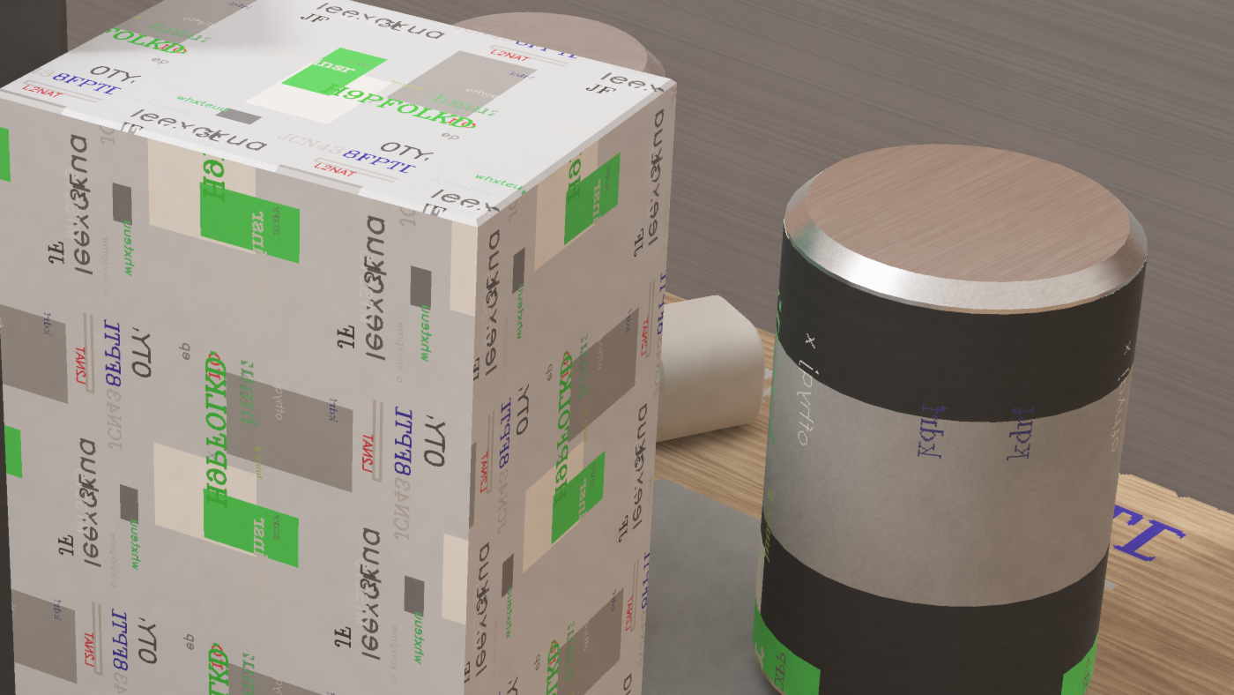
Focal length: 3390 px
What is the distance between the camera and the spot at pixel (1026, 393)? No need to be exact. 670 millimeters.
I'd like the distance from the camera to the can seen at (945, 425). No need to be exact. 672 millimeters.
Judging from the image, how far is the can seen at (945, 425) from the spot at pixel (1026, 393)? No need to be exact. 17 millimeters.
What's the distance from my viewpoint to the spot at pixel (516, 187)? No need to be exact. 532 millimeters.
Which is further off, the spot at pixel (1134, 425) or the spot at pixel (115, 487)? The spot at pixel (1134, 425).
